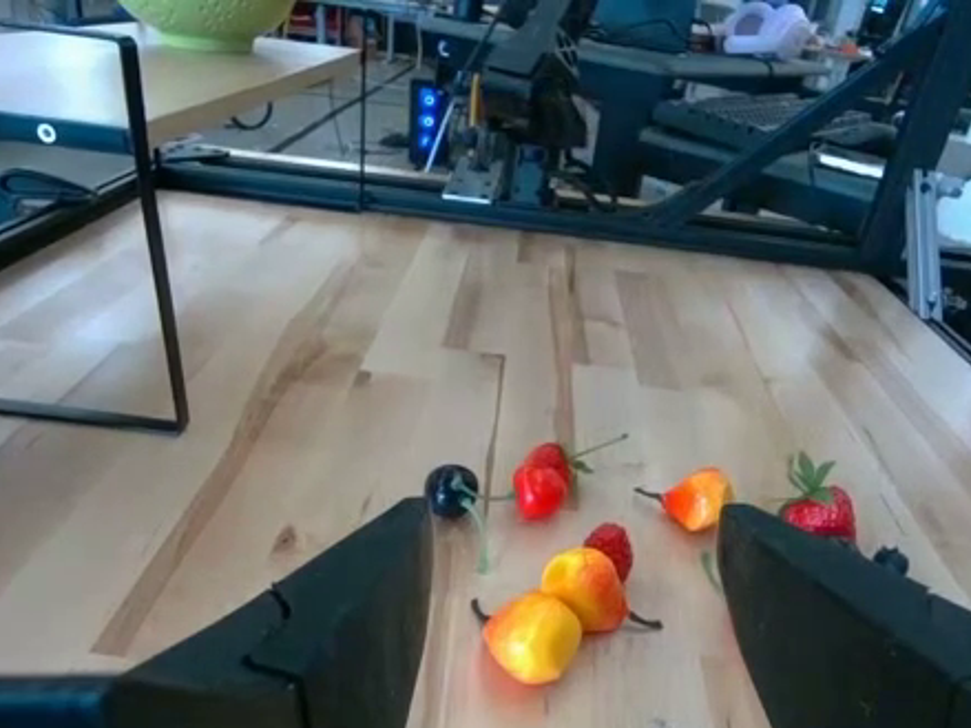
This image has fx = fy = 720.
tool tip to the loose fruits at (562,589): 0.173 m
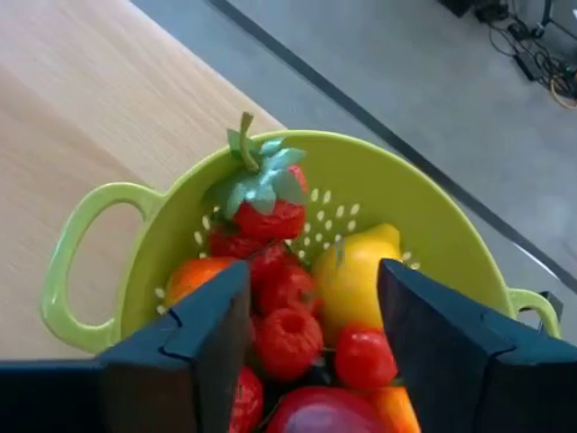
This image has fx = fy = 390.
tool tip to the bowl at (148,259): 0.060 m
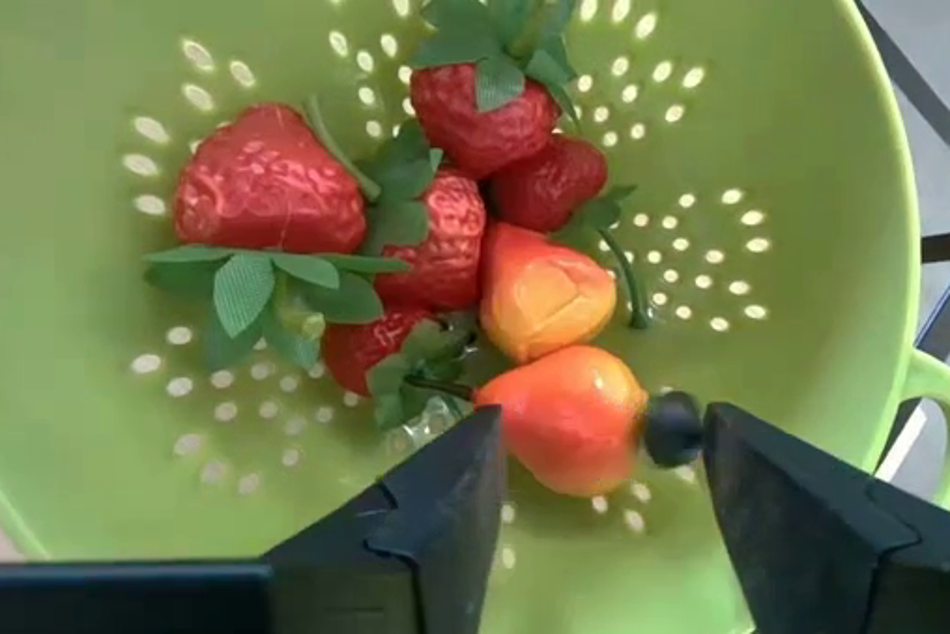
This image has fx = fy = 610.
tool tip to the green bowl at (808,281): 0.058 m
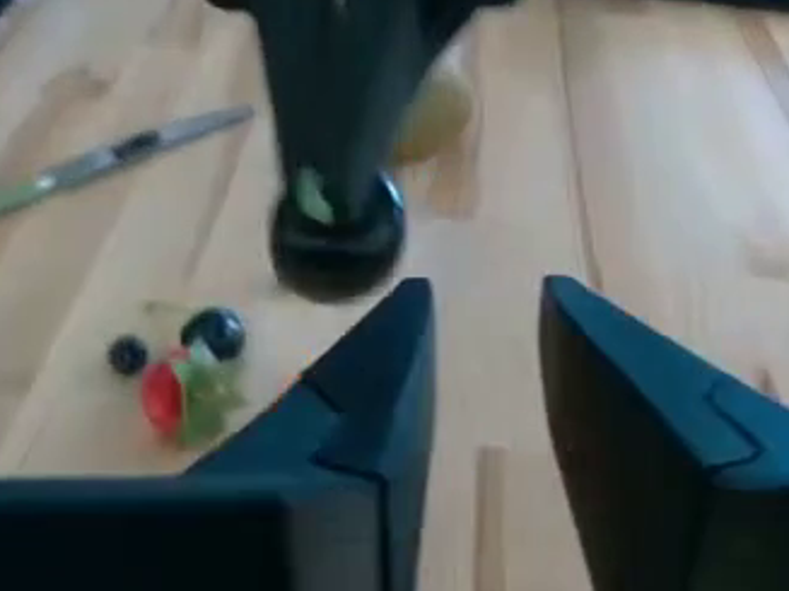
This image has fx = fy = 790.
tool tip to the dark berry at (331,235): 0.030 m
